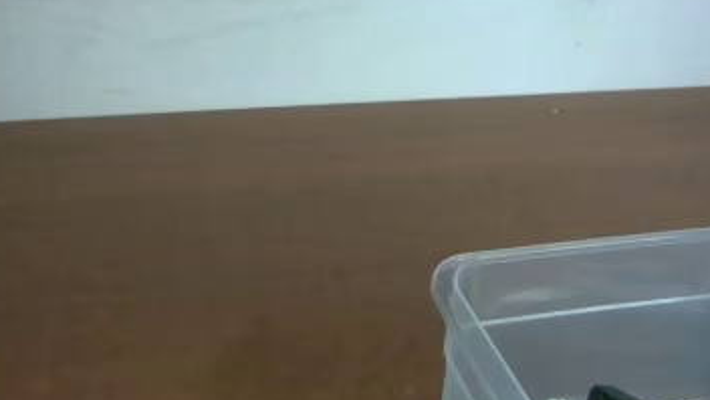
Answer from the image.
How much greater is the camera distance to the surface at x=269, y=261 than to the surface at x=218, y=356 in mm? Just the number. 76
Of the surface at x=386, y=79 and the surface at x=386, y=192, which sits deeper in the scene? surface at x=386, y=79
distance from camera to the surface at x=491, y=247 in mm? Just the number. 453
I'd like the distance from the camera to the surface at x=589, y=53. Measure in mm. Just the number. 704
How much distance separates the camera from the surface at x=353, y=336 in mm? Just the number. 366
